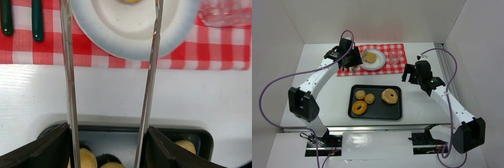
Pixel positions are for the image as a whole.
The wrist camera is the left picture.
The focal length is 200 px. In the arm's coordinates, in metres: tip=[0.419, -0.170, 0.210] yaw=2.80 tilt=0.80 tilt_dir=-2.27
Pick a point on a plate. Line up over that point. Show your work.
Plate: pixel (126, 36)
Spot straight below the gripper: (72, 100)
Offset right in the image: about 0.077 m
Offset up in the image: about 0.096 m
Image right, in the arm's axes = (cos(yaw), sin(yaw)) = (cos(2.80), sin(2.80)) = (-0.942, 0.335)
Image up, in the arm's axes = (-sin(yaw), cos(yaw)) = (-0.335, -0.942)
Move = offset right * image right + offset up * image up = 0.077 * (-0.942, 0.335) + 0.096 * (-0.335, -0.942) = (-0.105, -0.065) m
Goal = tip + move = (0.419, -0.170) + (-0.105, -0.065) = (0.314, -0.235) m
Length of the move = sqrt((-0.105)^2 + (-0.065)^2) = 0.123 m
Lined up before the move (within 0.02 m)? 0.123 >= 0.02, so no
